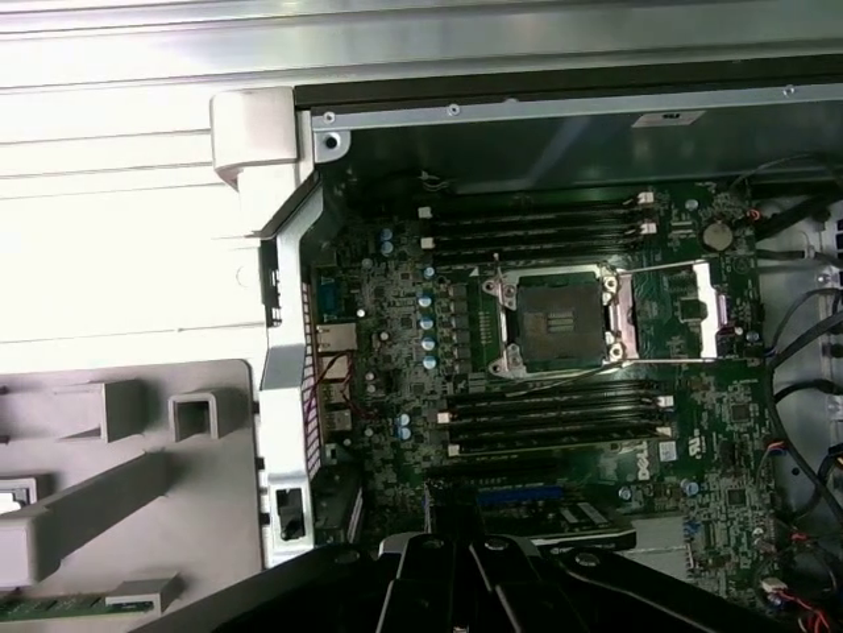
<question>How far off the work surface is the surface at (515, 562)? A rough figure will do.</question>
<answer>26cm</answer>
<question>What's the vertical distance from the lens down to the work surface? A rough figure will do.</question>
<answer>37cm</answer>
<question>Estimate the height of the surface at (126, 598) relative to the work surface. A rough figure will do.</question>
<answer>2cm</answer>
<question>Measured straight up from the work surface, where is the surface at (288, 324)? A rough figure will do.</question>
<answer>15cm</answer>
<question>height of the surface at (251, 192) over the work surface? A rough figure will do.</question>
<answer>16cm</answer>
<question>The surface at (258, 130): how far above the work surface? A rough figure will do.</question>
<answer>17cm</answer>
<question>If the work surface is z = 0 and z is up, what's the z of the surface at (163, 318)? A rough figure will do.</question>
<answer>0cm</answer>
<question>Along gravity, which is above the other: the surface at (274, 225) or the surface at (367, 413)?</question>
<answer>the surface at (274, 225)</answer>
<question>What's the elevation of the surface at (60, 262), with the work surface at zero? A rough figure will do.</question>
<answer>0cm</answer>
